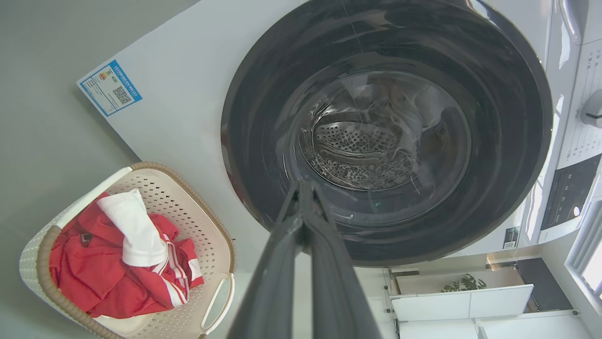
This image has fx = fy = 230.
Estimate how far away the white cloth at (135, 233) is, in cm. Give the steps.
Physical span ≈ 13.2 cm
Edge pixels: (118, 194), (150, 266)
Span in the image = sqrt((150 - 118)^2 + (266 - 194)^2) = 79 px
Depth = focal length * physical span / span in the image = 230 * 13.2 / 79 = 38.4 cm
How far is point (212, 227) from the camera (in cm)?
48.1
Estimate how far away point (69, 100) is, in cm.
40.3
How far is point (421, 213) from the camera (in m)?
0.439
